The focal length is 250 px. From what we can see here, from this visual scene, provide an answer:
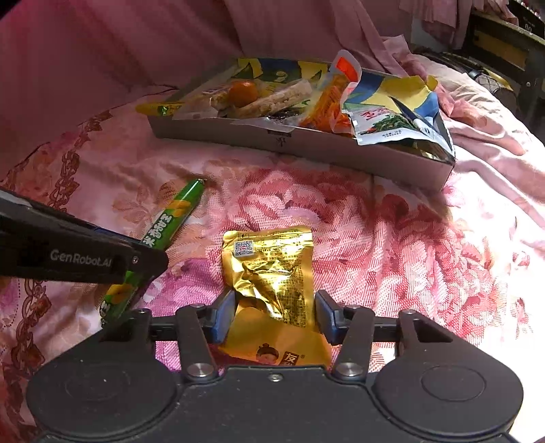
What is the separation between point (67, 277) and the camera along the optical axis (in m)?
0.072

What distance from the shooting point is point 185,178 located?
23.0 cm

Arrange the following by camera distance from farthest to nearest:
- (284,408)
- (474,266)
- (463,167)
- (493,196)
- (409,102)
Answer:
(409,102) > (463,167) > (493,196) > (474,266) > (284,408)

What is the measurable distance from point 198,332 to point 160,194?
17.9 cm

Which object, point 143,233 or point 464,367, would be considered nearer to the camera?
point 464,367

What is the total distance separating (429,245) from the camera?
0.185m

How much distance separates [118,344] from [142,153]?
0.271 m

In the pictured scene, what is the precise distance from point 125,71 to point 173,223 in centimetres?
46.7

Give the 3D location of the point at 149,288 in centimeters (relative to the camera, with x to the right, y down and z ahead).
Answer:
(-8.9, 3.7, 16.3)

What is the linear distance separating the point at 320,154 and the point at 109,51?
51.1cm

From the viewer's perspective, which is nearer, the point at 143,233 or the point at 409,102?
the point at 143,233

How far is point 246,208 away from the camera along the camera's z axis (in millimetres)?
206

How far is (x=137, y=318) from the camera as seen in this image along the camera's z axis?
0.079m

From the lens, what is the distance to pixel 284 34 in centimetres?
43.9

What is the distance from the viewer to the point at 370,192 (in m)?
0.219

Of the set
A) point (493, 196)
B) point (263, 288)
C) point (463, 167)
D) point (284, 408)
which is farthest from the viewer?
point (463, 167)

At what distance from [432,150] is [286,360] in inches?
7.86

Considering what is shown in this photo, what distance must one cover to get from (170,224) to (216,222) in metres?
0.038

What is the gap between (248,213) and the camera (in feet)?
0.667

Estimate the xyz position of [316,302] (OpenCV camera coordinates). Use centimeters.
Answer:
(2.1, 3.4, 12.9)

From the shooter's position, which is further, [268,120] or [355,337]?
[268,120]

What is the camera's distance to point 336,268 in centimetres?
17.7

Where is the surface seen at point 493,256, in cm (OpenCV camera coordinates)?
(19.7, 1.8, 16.7)
